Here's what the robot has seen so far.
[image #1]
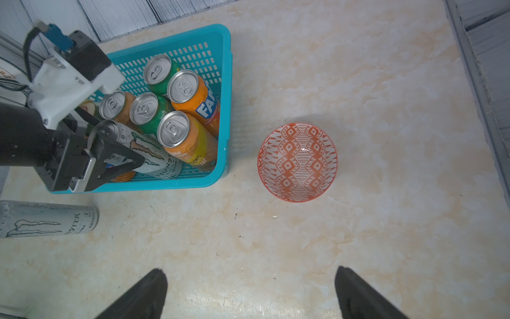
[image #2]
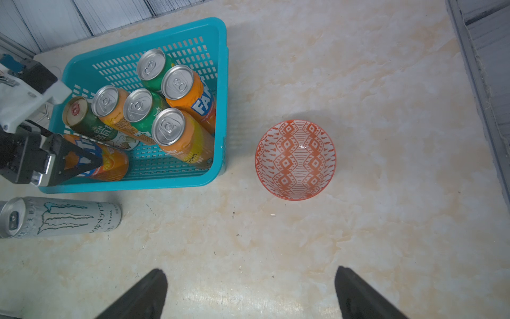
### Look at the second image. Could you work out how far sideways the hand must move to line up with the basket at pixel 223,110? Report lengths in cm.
4.1 cm to the left

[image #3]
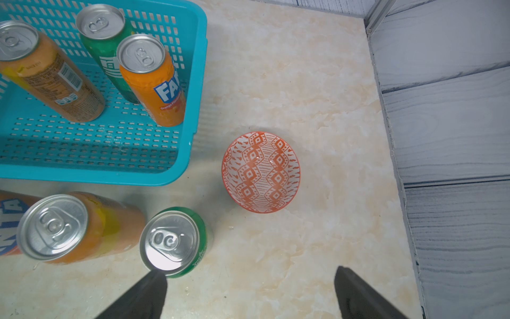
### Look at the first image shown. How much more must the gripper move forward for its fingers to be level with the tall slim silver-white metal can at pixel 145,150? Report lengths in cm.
19.3 cm

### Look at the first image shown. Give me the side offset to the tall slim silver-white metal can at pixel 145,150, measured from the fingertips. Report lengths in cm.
16.5 cm to the left

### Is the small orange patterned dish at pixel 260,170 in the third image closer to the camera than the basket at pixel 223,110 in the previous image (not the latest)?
no

